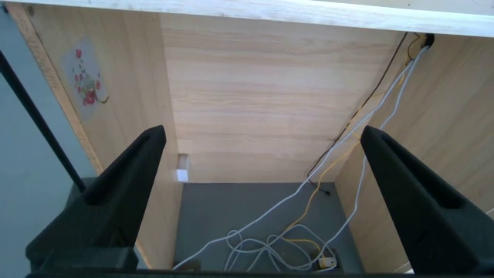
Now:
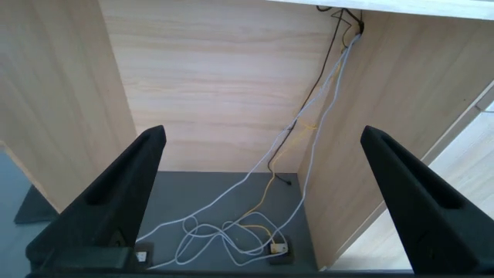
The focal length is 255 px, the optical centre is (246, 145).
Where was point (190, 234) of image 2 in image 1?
[236, 250]
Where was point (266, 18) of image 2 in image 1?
[332, 29]
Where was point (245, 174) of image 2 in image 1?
[283, 184]
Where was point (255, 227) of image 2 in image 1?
[302, 241]
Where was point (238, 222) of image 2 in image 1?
[283, 236]
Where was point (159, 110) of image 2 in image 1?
[204, 123]
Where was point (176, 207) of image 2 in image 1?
[218, 222]
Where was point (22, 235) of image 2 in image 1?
hidden
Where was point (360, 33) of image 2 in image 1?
[428, 44]
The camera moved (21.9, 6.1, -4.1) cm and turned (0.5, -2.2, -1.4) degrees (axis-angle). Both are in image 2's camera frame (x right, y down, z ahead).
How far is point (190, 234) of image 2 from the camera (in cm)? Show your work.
In image 1: (236, 250)
Lens distortion: small
With the camera's turn undone = (236, 250) rotated by (-0.5, 2.2, 1.4) degrees = (243, 252)
Disparity in x = 243 - 190 = 53 px
Pixels from centre = 243 - 246 = -3 px
Depth = (focal length * move right - pixels from centre * move ahead) / disparity = (255 * 21.9 - (-3) * (-4.1)) / 53 = (5584.5 - 12.3) / 53 = 5572.2 / 53 = 105.1 cm
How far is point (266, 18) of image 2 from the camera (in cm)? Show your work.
In image 1: (332, 29)
Lens distortion: small
With the camera's turn undone = (332, 29) rotated by (-0.5, 2.2, 1.4) degrees = (346, 32)
Disparity in x = 346 - 266 = 80 px
Pixels from centre = 346 - 246 = 100 px
Depth = (focal length * move right - pixels from centre * move ahead) / disparity = (255 * 21.9 - 100 * (-4.1)) / 80 = (5584.5 - (-410)) / 80 = 5994.5 / 80 = 74.9 cm
